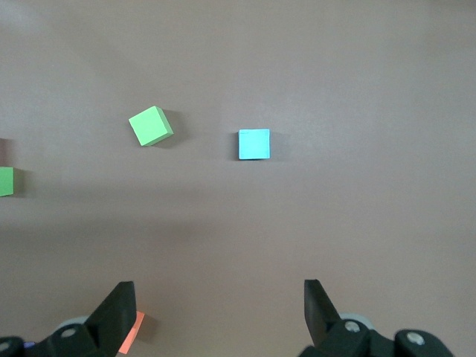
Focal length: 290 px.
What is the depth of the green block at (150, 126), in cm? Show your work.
Actual size ≈ 6.7 cm
Opposite edges: (143, 111), (158, 141)
Size in the image = sqrt((158 - 143)^2 + (141 - 111)^2) = 34 px
Depth = focal length * actual size / size in the image = 290 * 6.7 / 34 = 57.1 cm
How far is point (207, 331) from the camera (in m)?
0.679
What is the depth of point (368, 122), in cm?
62.7
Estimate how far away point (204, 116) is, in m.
0.629
